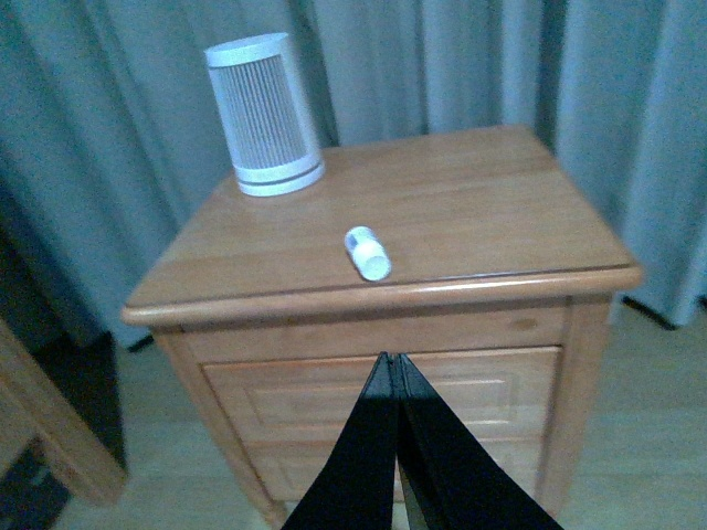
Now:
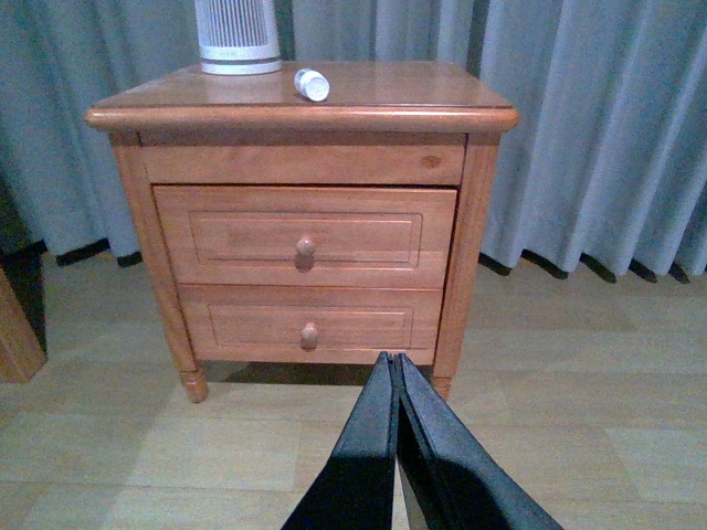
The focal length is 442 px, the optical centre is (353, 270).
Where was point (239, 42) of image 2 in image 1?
[275, 160]
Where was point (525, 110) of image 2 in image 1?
[614, 155]
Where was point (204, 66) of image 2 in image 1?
[242, 186]
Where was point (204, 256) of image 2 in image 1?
[268, 421]
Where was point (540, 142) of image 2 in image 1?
[637, 190]
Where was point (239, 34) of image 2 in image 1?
[274, 150]
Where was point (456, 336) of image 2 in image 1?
[564, 477]
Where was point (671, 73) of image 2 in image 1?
out of view
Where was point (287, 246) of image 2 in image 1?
hidden
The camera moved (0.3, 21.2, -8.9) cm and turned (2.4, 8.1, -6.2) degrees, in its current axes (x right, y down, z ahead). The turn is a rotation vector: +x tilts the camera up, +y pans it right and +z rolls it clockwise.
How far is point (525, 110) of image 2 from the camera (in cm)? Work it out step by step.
Same point in image 1: (614, 155)
Lens distortion: small
With the camera's turn undone = (614, 155) rotated by (-2.4, -8.1, 6.2) degrees = (543, 205)
Disparity in y = 205 - 110 = 95 px
Pixels from centre = 205 - 270 = -65 px
Depth = (focal length * move down - pixels from centre * move ahead) / disparity = (442 * 21.2 - (-65) * (-8.9)) / 95 = (9370.4 - 578.5) / 95 = 8791.9 / 95 = 92.5 cm
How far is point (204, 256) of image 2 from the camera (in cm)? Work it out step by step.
Same point in image 1: (268, 421)
Lens distortion: small
With the camera's turn undone = (268, 421) rotated by (-2.4, -8.1, 6.2) degrees = (181, 435)
Disparity in y = 435 - 256 = 179 px
Pixels from centre = 435 - 270 = 165 px
Depth = (focal length * move down - pixels from centre * move ahead) / disparity = (442 * 21.2 - 165 * (-8.9)) / 179 = (9370.4 - (-1468.5)) / 179 = 10838.9 / 179 = 60.6 cm
